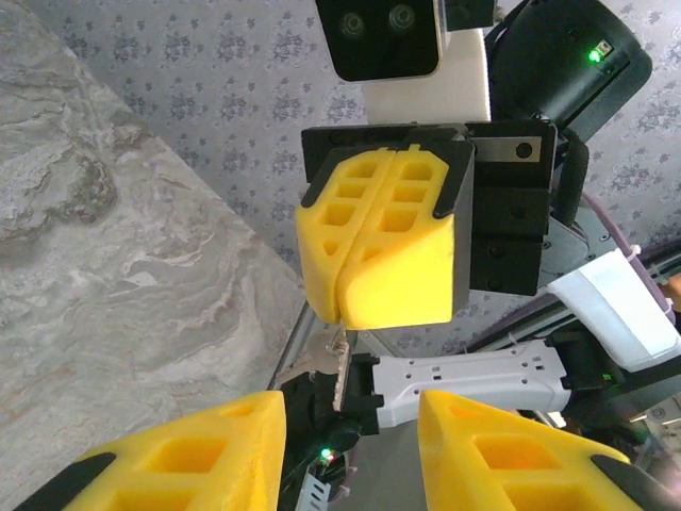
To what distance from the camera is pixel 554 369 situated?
1.364 feet

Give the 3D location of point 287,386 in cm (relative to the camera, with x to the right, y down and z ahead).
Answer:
(-7.3, 16.4, 52.5)

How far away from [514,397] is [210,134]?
1.925ft

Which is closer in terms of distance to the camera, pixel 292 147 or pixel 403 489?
pixel 403 489

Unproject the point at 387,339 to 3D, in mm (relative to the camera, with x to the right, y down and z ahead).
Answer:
(82, 160, 810)

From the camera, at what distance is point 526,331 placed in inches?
27.61

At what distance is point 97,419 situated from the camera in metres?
0.367

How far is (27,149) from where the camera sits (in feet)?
1.500

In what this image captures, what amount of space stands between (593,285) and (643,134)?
387mm

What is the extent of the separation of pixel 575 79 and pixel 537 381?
309 millimetres

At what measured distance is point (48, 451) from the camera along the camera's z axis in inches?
12.97

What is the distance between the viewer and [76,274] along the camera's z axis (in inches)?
16.68

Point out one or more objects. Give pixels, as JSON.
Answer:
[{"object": "small silver key", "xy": [321, 361]}]

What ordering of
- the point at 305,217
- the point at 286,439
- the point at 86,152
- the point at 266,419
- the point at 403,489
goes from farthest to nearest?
1. the point at 403,489
2. the point at 86,152
3. the point at 286,439
4. the point at 305,217
5. the point at 266,419

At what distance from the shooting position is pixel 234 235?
0.649 metres

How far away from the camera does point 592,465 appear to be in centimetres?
6.0

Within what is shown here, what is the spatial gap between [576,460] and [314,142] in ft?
0.482

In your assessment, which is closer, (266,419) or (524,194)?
(266,419)
